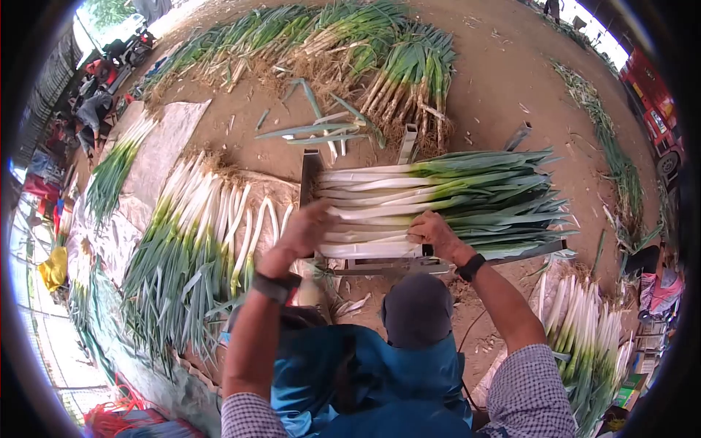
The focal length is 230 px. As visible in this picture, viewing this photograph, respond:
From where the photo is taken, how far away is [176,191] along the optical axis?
907mm

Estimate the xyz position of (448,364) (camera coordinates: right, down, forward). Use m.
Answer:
(0.188, 0.280, 0.333)

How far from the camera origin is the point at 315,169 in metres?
0.631

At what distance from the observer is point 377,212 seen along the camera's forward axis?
584 mm

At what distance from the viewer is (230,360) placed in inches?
9.59

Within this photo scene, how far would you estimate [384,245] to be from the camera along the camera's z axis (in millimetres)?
521

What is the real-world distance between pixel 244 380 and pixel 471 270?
44.0cm

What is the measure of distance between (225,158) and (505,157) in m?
1.206

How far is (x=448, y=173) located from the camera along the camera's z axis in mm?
564

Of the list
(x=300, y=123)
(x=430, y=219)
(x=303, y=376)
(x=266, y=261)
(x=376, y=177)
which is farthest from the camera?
(x=300, y=123)

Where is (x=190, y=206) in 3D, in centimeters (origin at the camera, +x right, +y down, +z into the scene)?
(-72.6, -5.3, 83.9)

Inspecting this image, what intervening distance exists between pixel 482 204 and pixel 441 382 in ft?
1.469

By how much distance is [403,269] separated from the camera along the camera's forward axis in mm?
615

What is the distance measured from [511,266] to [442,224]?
67.2 cm

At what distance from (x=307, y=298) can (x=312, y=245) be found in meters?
0.470

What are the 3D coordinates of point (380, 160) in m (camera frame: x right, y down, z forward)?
(0.136, -0.251, 0.957)

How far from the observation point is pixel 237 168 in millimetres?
977

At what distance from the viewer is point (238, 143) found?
1.030 metres

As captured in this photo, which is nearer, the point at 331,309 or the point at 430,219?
the point at 430,219

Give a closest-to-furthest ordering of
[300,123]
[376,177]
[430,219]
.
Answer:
[430,219], [376,177], [300,123]

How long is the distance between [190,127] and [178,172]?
0.424 meters

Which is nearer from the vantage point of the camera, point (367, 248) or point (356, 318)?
point (367, 248)

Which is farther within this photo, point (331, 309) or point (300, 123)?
point (300, 123)
